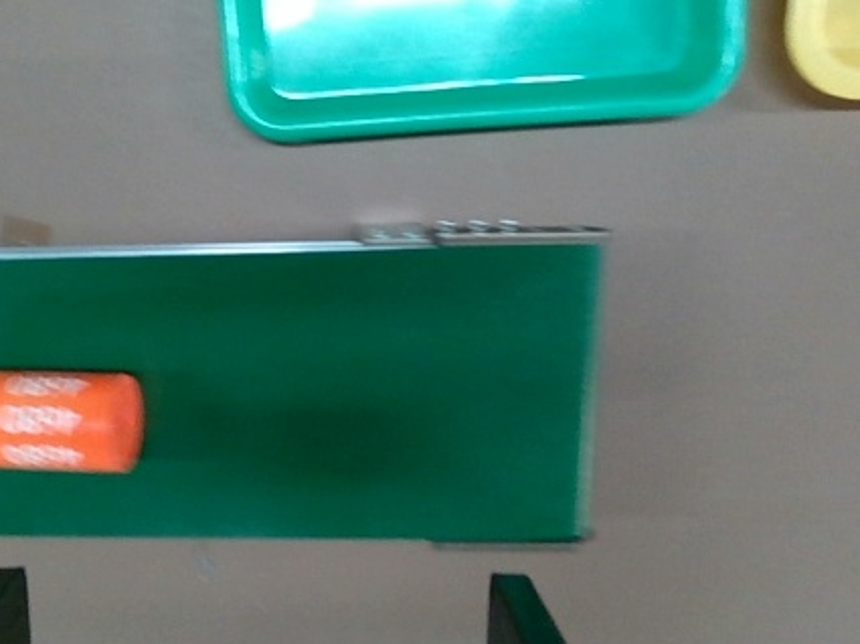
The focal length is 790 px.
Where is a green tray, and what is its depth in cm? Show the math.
Position in the image: (345, 387)
Opposite edges: (132, 250), (132, 533)
Span in pixels = 533 - 250 = 283 px
Real span ~ 14.7 cm
Distance = focal length * real span / span in pixels = 790 * 14.7 / 283 = 41.0 cm
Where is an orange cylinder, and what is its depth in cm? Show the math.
Position in the image: (3, 418)
Opposite edges: (39, 371), (39, 468)
Span in pixels = 468 - 371 = 97 px
Real span ~ 4.5 cm
Distance = focal length * real span / span in pixels = 790 * 4.5 / 97 = 36.6 cm
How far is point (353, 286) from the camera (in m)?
0.37
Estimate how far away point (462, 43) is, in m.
0.40
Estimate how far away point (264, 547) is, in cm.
47.5
